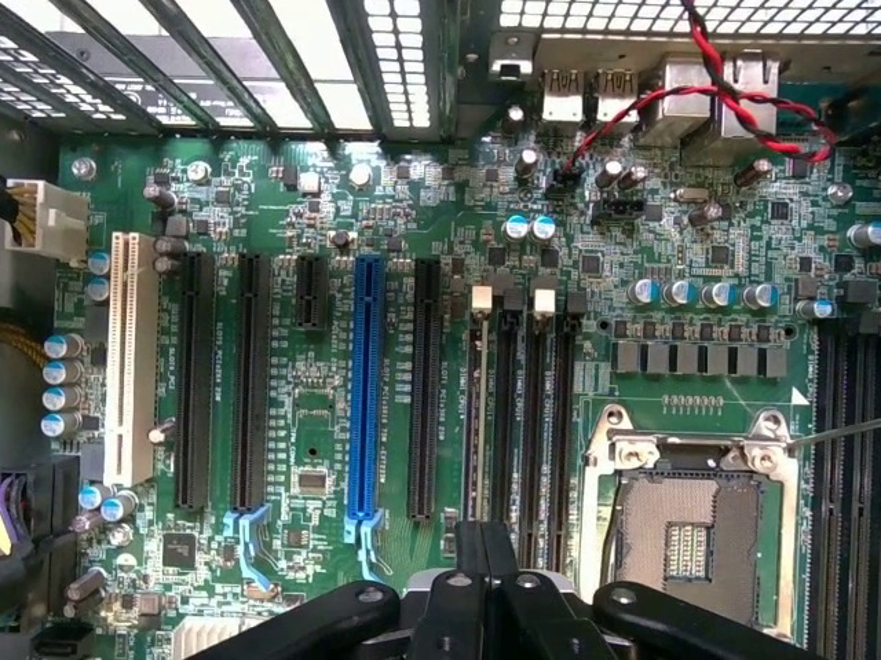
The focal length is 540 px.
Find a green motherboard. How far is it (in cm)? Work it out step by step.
Pixel: (693, 367)
Edge pixels: (156, 399), (812, 390)
Size in pixels = sqrt((812 - 156)**2 + (399 - 390)**2) = 656 px
Physical size ~ 23.6 cm
Distance = focal length * physical size / size in pixels = 540 * 23.6 / 656 = 19.4 cm
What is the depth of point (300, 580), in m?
0.195
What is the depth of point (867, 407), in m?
0.188
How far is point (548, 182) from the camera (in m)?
0.188
